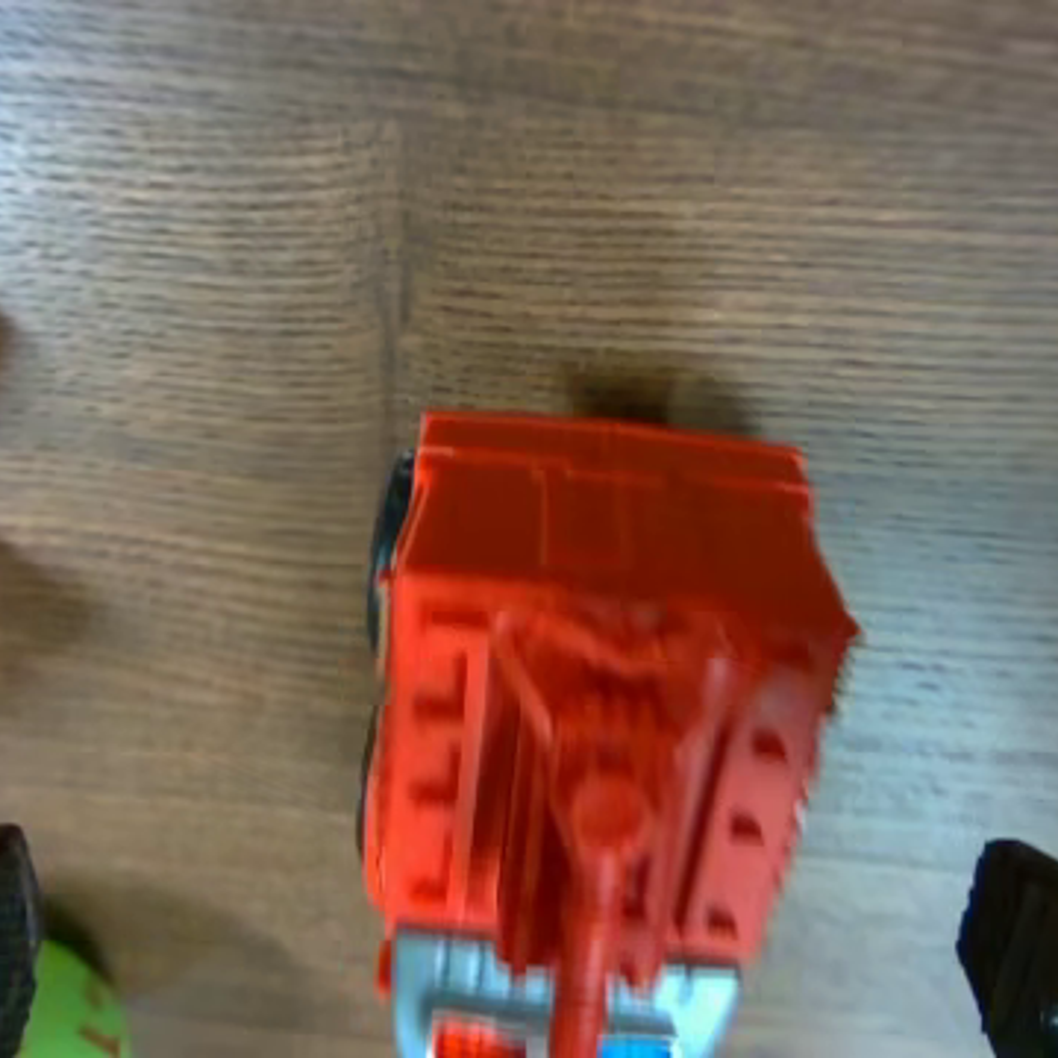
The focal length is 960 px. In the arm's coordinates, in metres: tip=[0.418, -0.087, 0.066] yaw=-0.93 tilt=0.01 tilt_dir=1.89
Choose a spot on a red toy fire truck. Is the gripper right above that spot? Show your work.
Red toy fire truck: pixel (615, 630)
Where the gripper would land: (515, 861)
Error right in the picture ≈ 0.009 m
Error up in the picture ≈ 0.026 m
Picture right, in the arm's axes = (cos(yaw), sin(yaw)) = (cos(-0.93), sin(-0.93)) = (0.598, -0.802)
Picture up, in the arm's axes = (-sin(yaw), cos(yaw)) = (0.802, 0.598)
Move = error right × picture right + error up × picture up = 0.009 × (0.598, -0.802) + 0.026 × (0.802, 0.598) = (0.026, 0.008) m
Target = tip + move = (0.418, -0.087) + (0.026, 0.008) = (0.444, -0.079) m
Length of the move = √(0.026² + 0.008²) = 0.027 m
Lined up (within 0.02 m)? 0.027 ≥ 0.02, so no
